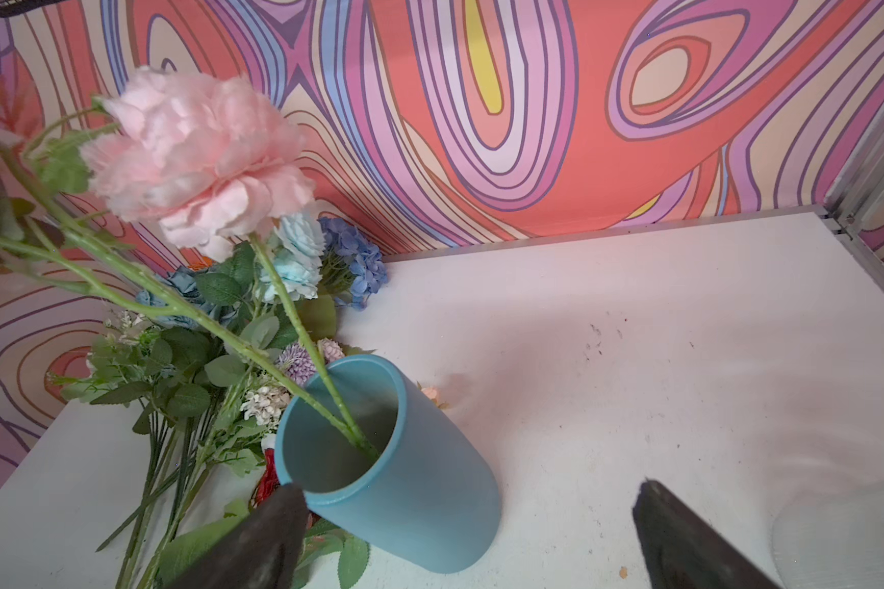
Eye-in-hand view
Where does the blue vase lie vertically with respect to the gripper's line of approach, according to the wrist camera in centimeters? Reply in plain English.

In the end effector frame, the vertical misalignment between the approach axis and the blue vase is 8.1cm down.

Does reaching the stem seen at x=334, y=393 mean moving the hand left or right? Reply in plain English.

The side of the gripper that the stem seen at x=334, y=393 is on is the left.

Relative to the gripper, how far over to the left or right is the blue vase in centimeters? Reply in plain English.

I need to move sideways to line up with the blue vase, and the move is 2.4cm to the left.

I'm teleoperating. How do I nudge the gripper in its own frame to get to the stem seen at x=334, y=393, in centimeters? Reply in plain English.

Measured from the fingertips in gripper coordinates, the stem seen at x=334, y=393 lies 7.1cm to the left, 3.6cm down and 8.5cm forward.

